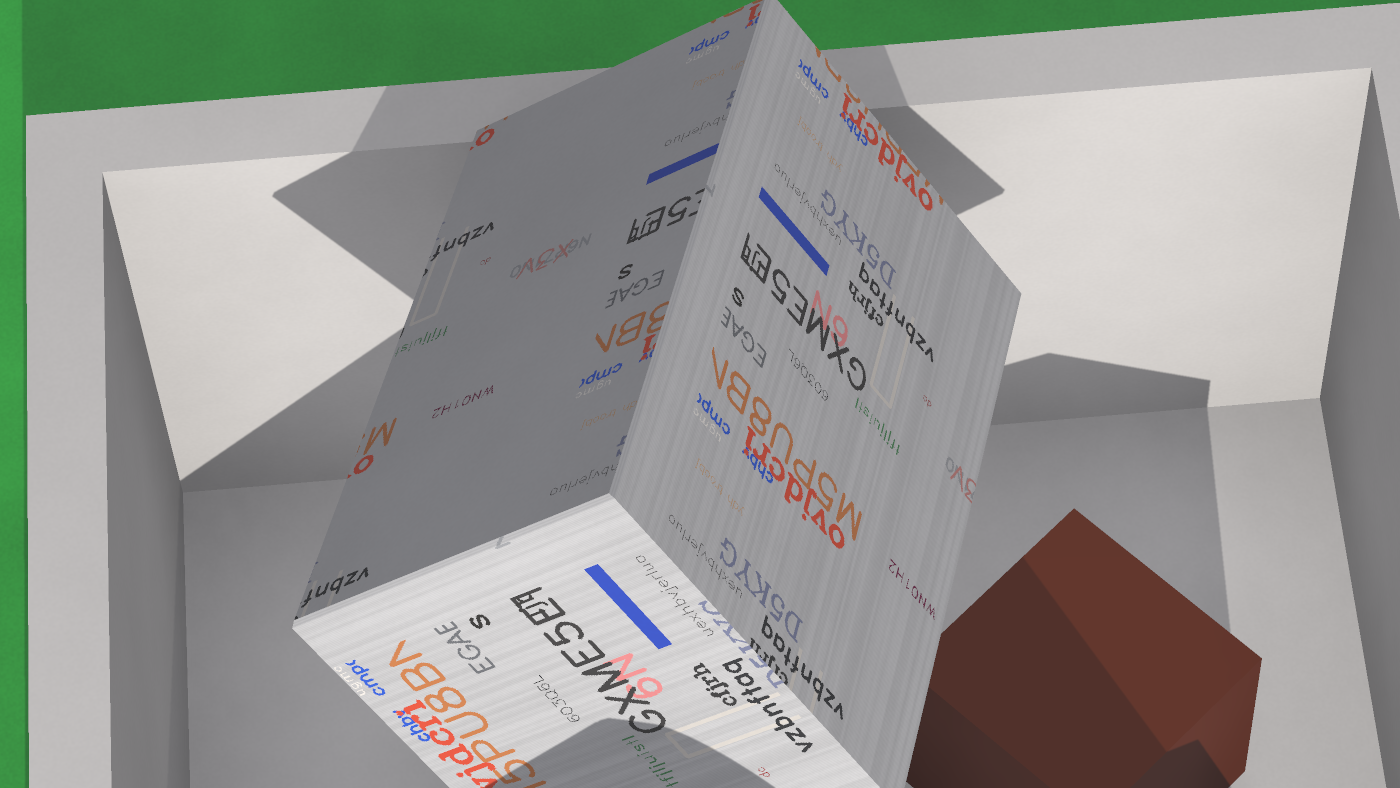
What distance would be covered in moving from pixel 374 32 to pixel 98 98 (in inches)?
2.40

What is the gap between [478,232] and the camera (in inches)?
32.62

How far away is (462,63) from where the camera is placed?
101.5cm

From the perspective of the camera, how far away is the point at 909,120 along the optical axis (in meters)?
0.864

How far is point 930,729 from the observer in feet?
2.923

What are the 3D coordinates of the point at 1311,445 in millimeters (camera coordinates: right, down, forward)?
(124, 10, 956)

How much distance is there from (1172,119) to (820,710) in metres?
0.165

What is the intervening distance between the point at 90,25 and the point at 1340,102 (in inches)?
11.61

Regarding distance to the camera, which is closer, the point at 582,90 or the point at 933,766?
the point at 582,90

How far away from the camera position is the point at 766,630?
756 millimetres

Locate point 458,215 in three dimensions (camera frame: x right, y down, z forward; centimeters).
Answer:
(-4.3, -3.2, 83.8)

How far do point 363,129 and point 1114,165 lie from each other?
14.1cm

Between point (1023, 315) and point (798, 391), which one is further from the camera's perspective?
point (1023, 315)

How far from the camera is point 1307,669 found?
3.049 feet

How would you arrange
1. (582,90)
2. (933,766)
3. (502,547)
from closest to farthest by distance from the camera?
1. (502,547)
2. (582,90)
3. (933,766)

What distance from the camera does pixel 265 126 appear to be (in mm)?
862

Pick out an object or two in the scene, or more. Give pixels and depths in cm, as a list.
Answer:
- block (1085, 680): 87.7 cm

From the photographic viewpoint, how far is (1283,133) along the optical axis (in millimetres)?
877
